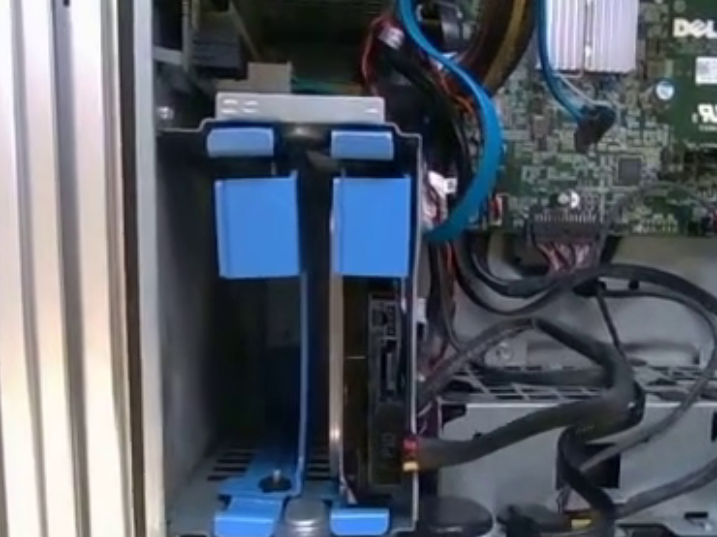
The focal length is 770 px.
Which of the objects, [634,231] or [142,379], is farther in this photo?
[634,231]

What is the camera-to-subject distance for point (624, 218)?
345 mm

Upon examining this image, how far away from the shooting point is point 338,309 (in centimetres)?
21.6

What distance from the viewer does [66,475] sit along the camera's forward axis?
0.37 meters

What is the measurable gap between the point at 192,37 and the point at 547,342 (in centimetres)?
21.6

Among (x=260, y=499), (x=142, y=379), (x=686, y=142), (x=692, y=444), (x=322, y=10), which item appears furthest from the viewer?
(x=686, y=142)

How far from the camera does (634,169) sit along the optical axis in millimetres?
343

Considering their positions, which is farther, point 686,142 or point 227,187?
point 686,142

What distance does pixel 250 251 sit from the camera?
0.21 meters

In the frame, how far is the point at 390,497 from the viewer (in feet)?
0.70

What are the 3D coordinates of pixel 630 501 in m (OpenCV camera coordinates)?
(0.098, 0.083, 0.262)

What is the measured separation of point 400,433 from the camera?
0.21 metres

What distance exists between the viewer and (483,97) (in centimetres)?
24.4

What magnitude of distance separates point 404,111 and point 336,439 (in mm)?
125

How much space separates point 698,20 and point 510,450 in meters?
0.21

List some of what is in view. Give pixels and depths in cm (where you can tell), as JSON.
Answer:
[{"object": "black wire", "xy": [508, 421]}, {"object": "disk", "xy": [376, 355], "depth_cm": 21.5}]

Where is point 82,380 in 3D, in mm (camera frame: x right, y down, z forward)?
(-131, 54, 369)
